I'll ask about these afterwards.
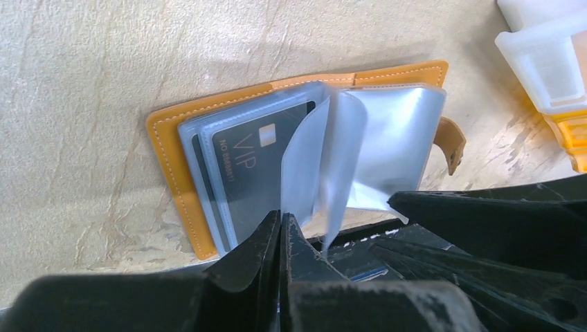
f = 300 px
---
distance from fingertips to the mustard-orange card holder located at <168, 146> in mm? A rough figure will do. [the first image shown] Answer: 62 millimeters
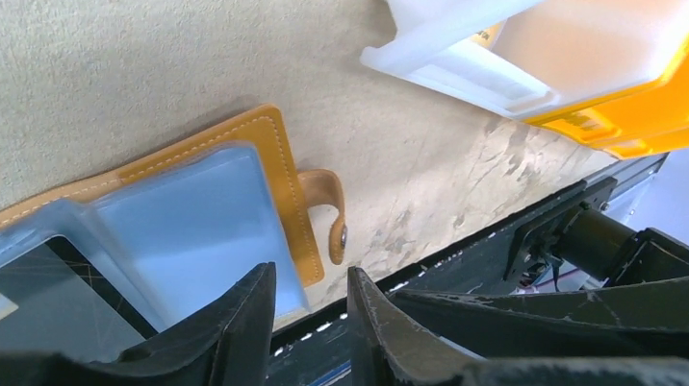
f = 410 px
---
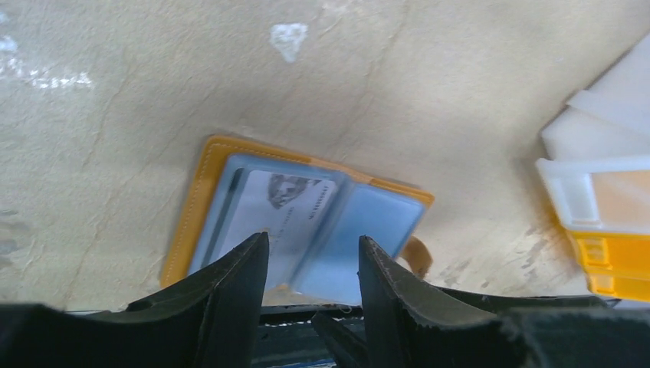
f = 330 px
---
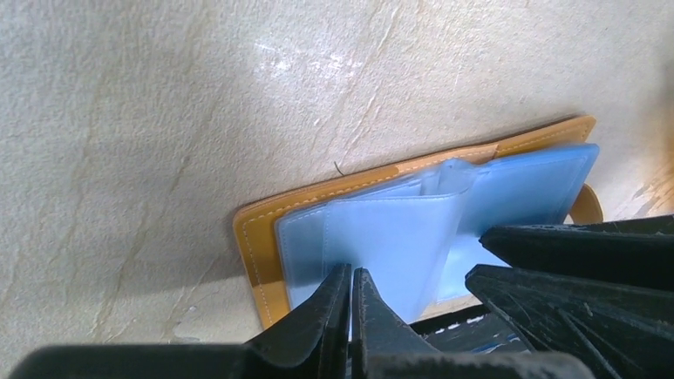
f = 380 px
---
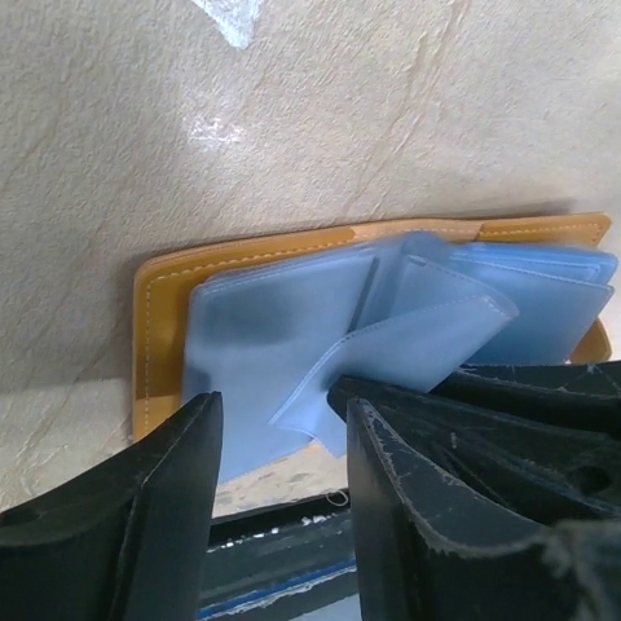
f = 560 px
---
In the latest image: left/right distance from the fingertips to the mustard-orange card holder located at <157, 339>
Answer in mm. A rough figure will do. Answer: Left 31 millimeters
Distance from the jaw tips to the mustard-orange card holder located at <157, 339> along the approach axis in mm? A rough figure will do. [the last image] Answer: 7 millimeters
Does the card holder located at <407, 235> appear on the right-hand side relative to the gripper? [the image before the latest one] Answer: Yes
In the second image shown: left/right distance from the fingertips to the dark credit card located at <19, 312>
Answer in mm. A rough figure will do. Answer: Left 92 millimeters
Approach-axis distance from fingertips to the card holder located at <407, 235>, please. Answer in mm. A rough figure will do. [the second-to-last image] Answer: 10 millimeters
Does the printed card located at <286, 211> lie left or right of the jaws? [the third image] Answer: Left
